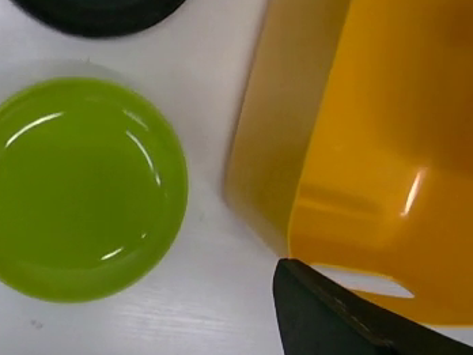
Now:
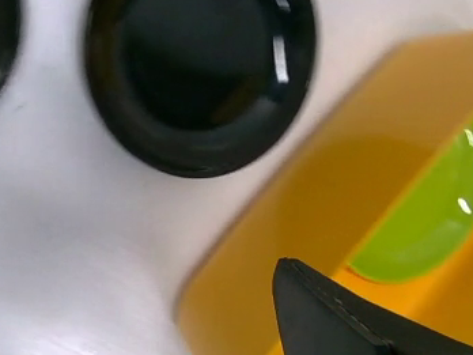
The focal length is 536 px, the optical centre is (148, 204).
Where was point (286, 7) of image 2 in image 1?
out of view
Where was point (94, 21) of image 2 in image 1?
out of view
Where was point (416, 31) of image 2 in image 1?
out of view
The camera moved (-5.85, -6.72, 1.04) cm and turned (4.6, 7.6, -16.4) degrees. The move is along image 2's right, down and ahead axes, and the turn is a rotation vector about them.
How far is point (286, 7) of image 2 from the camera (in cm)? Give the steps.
In image 1: out of view, so can't triangulate
Estimated depth ≈ 32.1 cm
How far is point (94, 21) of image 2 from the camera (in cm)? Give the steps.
In image 1: out of view, so can't triangulate
Estimated depth ≈ 28.3 cm
